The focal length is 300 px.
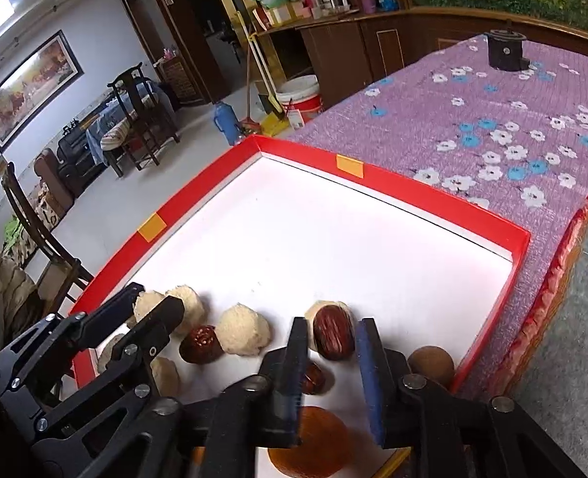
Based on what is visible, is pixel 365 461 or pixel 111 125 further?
pixel 111 125

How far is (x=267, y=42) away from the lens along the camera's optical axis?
1.720 m

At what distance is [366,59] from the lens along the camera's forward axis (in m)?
1.248

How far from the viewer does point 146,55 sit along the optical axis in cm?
375.1

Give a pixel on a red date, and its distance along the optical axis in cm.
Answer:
[332,337], 12.6 cm

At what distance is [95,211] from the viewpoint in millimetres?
2744

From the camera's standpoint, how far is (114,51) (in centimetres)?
343.7

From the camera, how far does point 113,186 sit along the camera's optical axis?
9.652 feet

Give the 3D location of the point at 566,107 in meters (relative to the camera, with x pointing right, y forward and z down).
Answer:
(0.328, 0.221, -0.171)

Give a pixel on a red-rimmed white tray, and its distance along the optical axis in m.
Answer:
(418,203), 0.180 m

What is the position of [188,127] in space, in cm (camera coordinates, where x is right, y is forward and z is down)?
(-125.3, 313.2, -128.9)

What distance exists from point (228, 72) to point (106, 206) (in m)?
2.506

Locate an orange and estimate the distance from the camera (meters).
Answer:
[312,444], 0.093 meters

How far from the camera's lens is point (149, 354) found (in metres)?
0.125

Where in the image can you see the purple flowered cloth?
(514,121)

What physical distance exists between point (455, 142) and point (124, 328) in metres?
0.325

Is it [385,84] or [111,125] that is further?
[111,125]

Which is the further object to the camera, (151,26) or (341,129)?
(151,26)

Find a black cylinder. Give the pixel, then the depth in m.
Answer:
(505, 51), 0.295 m

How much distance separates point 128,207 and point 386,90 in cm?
256.2

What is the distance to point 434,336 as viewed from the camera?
0.132 meters

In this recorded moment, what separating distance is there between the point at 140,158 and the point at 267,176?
3195mm
